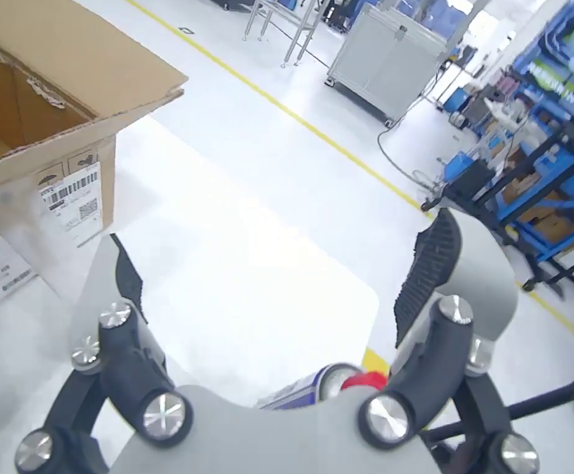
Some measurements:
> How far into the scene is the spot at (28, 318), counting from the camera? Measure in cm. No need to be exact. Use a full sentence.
The distance between the camera and the spot at (28, 318) comes out to 31 centimeters.
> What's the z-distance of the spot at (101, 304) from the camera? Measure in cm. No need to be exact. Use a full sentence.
The distance between the camera and the spot at (101, 304) comes out to 9 centimeters.
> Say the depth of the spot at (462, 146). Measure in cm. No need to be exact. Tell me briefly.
The depth of the spot at (462, 146) is 377 centimeters.
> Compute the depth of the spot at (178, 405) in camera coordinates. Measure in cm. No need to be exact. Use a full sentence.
From where the picture was taken, the spot at (178, 405) is about 6 centimeters away.
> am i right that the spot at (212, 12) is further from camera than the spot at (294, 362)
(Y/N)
Y
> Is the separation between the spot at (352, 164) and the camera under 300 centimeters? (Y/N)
Y
